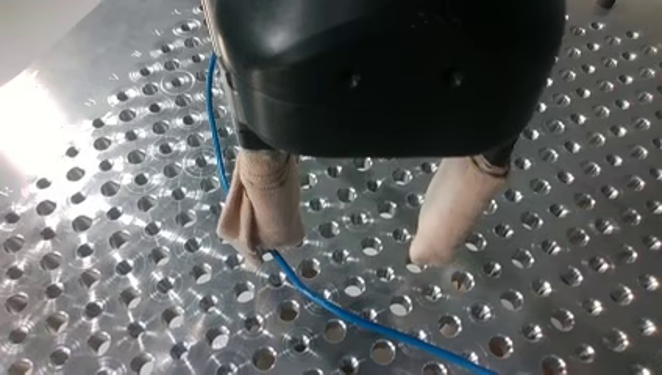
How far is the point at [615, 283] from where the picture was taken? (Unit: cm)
Approximately 19.6 centimetres.
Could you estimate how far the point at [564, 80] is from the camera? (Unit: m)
Approximately 0.258 metres.
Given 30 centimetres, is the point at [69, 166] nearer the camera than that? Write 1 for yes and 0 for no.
1
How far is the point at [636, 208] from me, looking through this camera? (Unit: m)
Approximately 0.215 metres.
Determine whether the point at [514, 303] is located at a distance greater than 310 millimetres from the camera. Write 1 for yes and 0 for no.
0
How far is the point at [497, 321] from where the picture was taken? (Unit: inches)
Approximately 7.4 inches.
